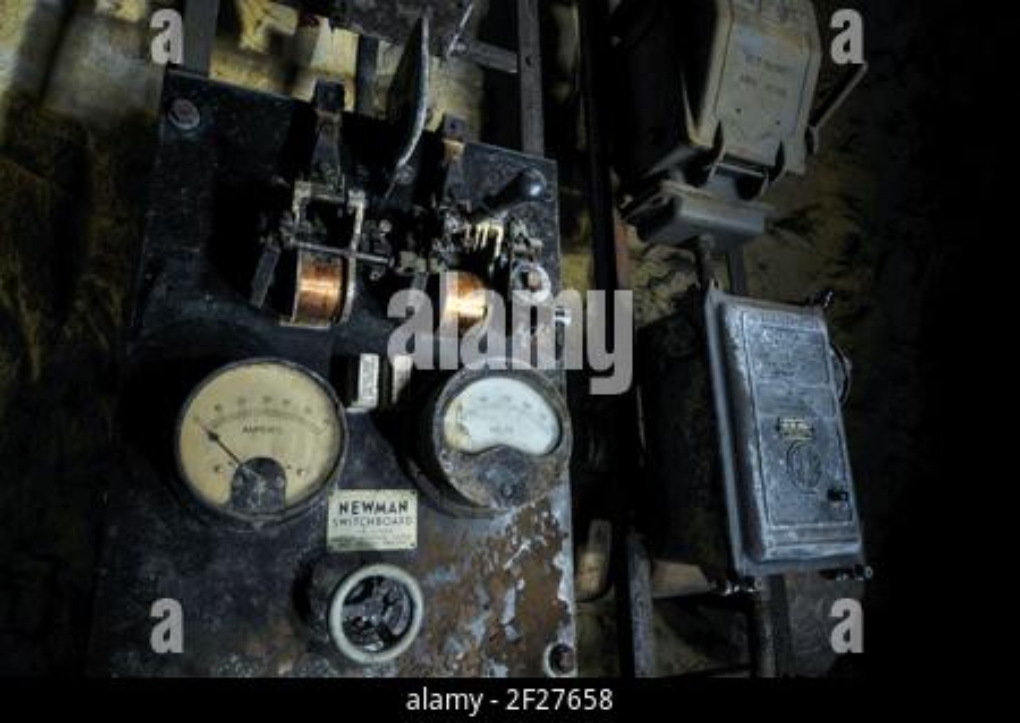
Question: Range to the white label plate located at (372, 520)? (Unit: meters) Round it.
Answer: 0.86m

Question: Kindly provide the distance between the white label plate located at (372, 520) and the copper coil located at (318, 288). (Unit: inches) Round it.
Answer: 10in

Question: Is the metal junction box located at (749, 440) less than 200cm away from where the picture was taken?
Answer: Yes

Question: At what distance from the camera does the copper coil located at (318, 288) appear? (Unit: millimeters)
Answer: 836mm

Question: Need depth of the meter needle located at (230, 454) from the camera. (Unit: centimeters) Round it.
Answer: 78cm

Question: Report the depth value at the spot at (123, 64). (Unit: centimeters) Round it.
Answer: 103cm

